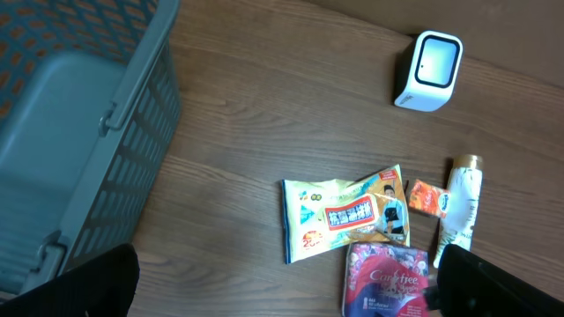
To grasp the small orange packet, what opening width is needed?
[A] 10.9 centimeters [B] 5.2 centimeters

B

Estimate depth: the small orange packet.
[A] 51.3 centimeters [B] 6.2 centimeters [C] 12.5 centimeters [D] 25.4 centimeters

A

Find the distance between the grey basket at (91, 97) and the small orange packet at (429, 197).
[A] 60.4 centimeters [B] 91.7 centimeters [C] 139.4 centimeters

A

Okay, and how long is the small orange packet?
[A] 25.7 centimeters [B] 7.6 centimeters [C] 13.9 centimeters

B

